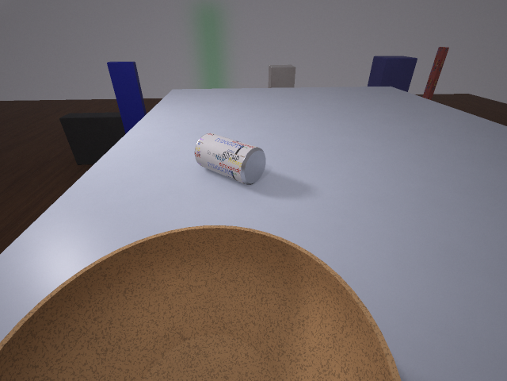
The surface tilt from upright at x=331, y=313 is 17 degrees.
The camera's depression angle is 31 degrees.
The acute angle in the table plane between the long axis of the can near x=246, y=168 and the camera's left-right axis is 39 degrees.
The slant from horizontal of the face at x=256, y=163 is 90 degrees.
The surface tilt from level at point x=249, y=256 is 74 degrees.
